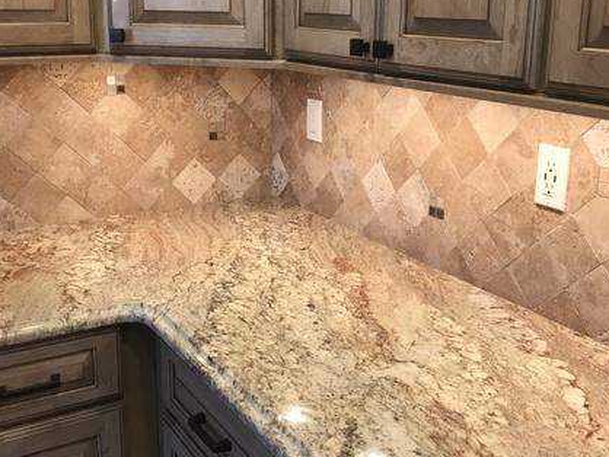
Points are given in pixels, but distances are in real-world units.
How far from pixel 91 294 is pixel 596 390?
1034 millimetres

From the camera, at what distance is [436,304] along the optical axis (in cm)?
159

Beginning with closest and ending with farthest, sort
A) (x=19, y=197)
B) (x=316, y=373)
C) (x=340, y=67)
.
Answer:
(x=316, y=373), (x=340, y=67), (x=19, y=197)

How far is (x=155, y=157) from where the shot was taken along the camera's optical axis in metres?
2.23

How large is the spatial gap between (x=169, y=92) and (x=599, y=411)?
59.1 inches

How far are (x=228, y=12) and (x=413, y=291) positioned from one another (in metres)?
0.78

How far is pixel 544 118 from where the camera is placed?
4.83 feet

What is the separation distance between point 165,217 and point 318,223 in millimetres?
458

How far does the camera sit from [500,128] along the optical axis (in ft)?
5.17

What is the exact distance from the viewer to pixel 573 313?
148cm

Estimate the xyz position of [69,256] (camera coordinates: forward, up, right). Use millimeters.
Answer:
(1864, -71, -592)

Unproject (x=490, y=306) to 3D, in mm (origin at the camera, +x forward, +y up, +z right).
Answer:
(1592, -166, 397)

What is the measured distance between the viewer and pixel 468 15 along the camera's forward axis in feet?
3.91

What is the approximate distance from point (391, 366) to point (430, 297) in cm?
34

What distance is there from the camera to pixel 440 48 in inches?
49.4

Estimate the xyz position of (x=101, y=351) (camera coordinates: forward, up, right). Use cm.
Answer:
(161, -27, -44)

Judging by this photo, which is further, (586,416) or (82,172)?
(82,172)

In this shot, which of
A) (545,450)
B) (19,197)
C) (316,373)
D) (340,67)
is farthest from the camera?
(19,197)

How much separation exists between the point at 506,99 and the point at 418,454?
558 millimetres

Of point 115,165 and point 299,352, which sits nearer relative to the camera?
point 299,352

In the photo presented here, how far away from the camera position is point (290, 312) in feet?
5.07

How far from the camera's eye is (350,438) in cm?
110

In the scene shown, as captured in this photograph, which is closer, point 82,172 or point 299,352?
point 299,352
